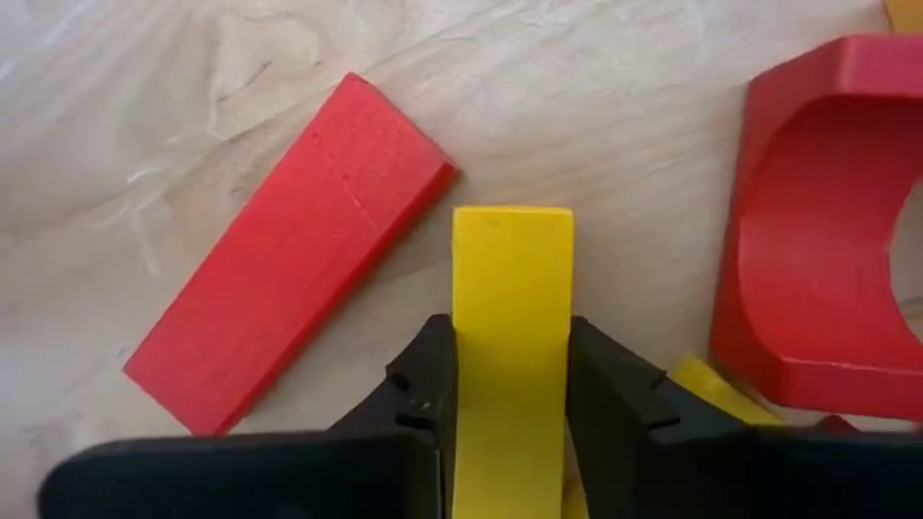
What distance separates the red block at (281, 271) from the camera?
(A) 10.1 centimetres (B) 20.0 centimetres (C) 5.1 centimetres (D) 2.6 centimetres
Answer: A
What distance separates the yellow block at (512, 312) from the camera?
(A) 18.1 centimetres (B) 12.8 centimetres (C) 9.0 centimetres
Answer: C
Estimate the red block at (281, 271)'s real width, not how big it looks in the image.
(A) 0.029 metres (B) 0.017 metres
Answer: A
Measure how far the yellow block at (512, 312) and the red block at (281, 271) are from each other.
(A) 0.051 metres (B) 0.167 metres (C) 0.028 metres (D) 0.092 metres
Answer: A
